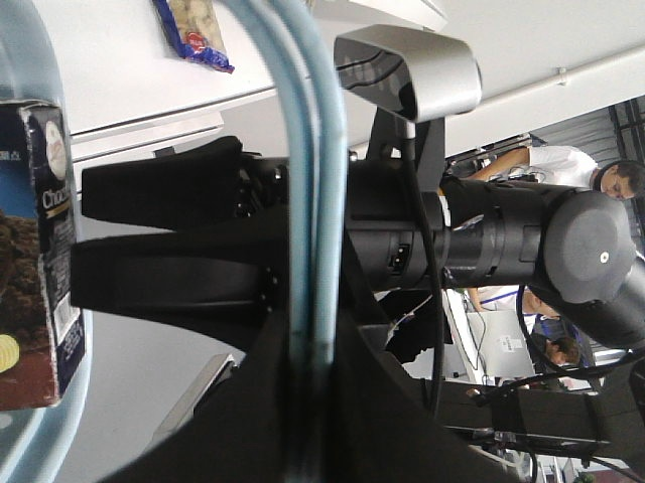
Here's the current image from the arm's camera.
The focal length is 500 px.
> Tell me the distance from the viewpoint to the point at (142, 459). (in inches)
Its depth is about 2.5 in.
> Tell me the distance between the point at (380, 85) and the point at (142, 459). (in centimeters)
I'd say 17.8 cm.
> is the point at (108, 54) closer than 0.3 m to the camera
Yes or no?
No
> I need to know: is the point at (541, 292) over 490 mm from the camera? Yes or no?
No
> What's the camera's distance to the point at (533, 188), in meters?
Close to 0.274 m.
